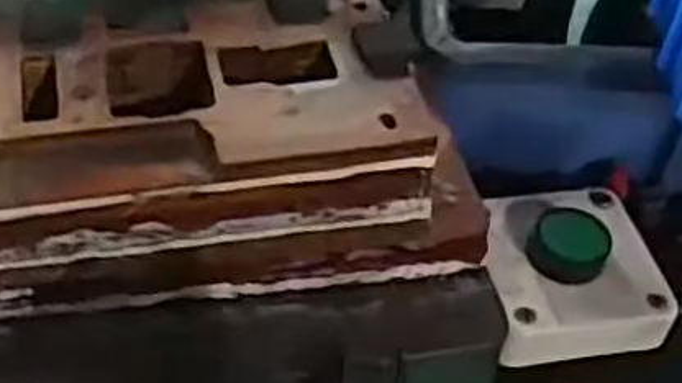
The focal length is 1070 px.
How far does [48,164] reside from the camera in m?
0.344

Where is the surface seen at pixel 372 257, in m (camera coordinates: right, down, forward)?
(0.011, 0.023, 0.373)

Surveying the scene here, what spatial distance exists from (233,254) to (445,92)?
122mm

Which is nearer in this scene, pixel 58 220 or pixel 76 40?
pixel 58 220

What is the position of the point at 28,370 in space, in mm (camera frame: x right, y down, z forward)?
(-106, 61, 351)

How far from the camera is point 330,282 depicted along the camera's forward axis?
0.380 meters

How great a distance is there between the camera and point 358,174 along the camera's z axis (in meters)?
0.362

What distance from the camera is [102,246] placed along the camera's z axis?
0.355 meters

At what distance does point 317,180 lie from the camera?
0.360 m

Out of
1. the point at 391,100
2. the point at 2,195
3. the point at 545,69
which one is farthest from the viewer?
the point at 545,69

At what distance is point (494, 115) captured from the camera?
0.449 metres

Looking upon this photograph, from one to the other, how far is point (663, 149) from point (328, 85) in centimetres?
17.0

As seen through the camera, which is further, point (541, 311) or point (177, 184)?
point (541, 311)

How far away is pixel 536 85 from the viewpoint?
0.441 metres

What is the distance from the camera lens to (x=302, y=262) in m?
0.369

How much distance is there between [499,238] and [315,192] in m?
0.086

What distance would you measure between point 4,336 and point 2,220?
48 mm

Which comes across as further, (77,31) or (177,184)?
(77,31)

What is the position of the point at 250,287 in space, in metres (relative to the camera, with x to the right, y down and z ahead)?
(-0.032, 0.034, 0.373)

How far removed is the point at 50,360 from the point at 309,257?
9.5cm

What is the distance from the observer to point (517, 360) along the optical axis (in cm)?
39.2

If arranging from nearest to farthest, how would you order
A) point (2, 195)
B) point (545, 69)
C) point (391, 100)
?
1. point (2, 195)
2. point (391, 100)
3. point (545, 69)

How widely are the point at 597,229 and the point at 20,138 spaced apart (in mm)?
212
